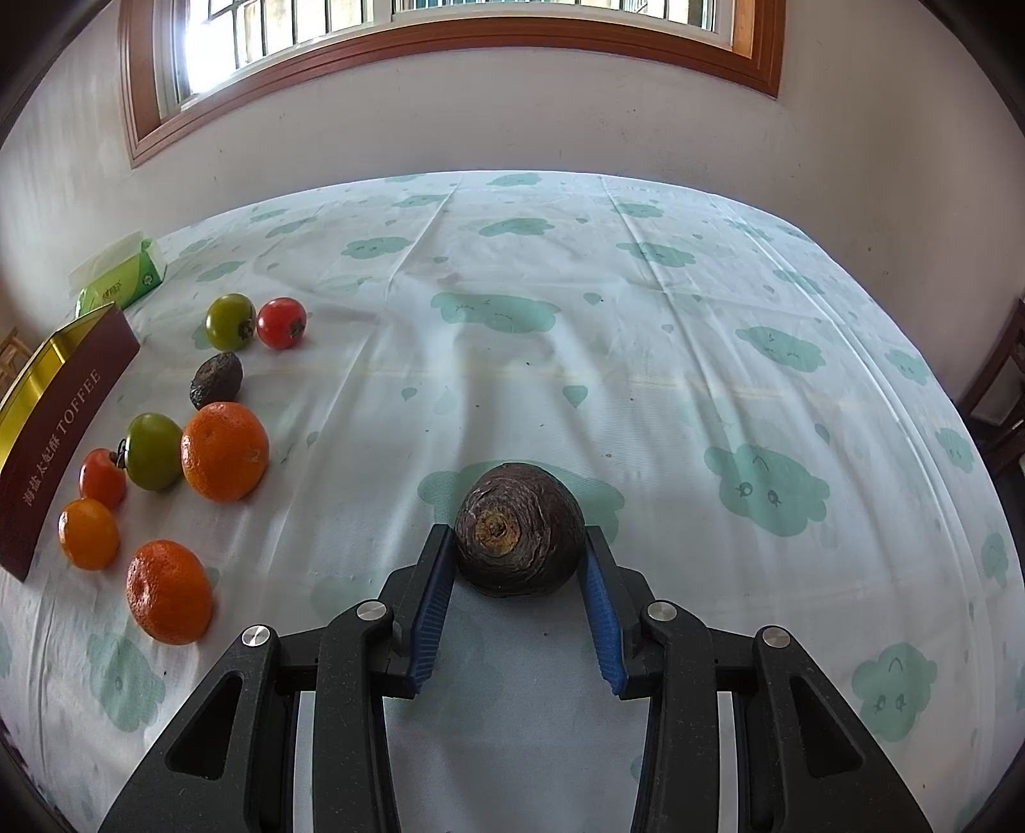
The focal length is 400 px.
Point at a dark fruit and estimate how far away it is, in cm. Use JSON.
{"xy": [517, 521], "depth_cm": 10.6}
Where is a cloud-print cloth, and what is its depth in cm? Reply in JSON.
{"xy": [760, 443], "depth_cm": 15.7}
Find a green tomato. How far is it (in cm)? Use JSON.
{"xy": [229, 316], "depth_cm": 18.4}
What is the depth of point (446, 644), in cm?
10.6
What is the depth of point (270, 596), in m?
0.11
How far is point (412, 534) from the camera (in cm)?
13.1
